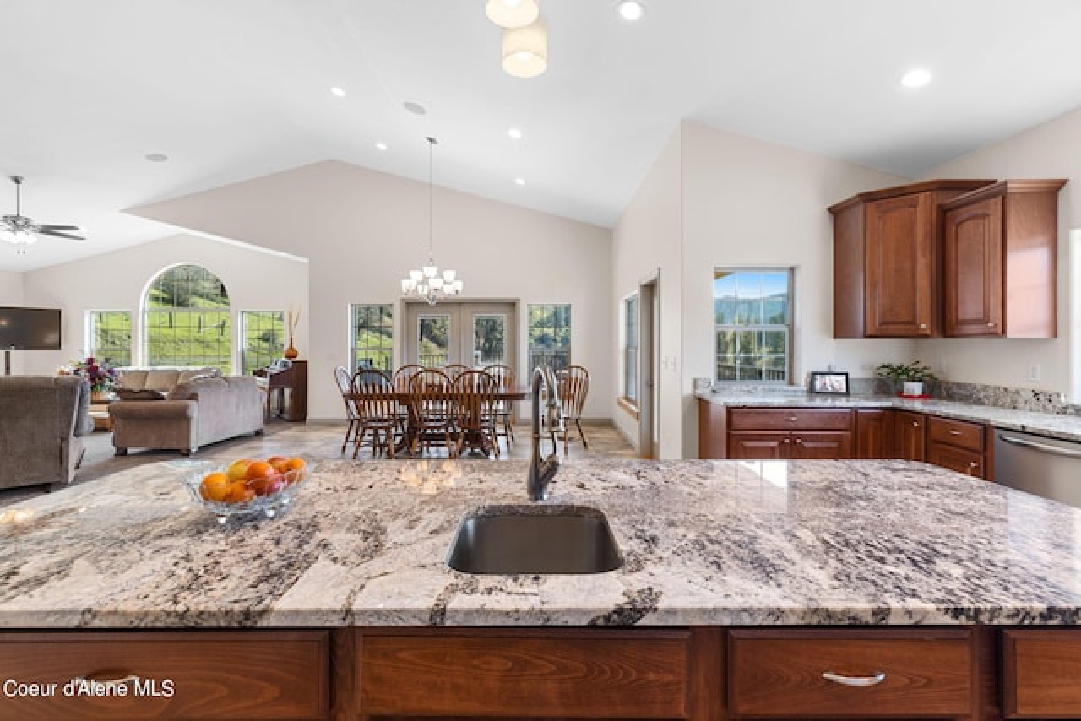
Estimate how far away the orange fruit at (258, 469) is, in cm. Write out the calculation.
Opposite edges: (244, 477), (275, 470)
True span ≈ 6.9 cm
Apparent span = √((275 − 244)² + (477 − 470)²) = 32 px
Focal length ≈ 510 px
Distance = focal length × true span ÷ apparent span = 510 × 6.9 ÷ 32 = 110.0 cm
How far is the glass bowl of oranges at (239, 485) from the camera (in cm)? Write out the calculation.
Opposite edges: (187, 483), (306, 468)
True span ≈ 25.9 cm
Apparent span = √((306 − 187)² + (483 − 468)²) = 120 px
Distance = focal length × true span ÷ apparent span = 510 × 25.9 ÷ 120 = 110.1 cm
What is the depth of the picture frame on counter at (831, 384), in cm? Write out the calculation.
Opposite edges: (809, 382), (849, 384)
True span ≈ 30.7 cm
Apparent span = √((849 − 809)² + (384 − 382)²) = 40 px
Distance = focal length × true span ÷ apparent span = 510 × 30.7 ÷ 40 = 391.4 cm
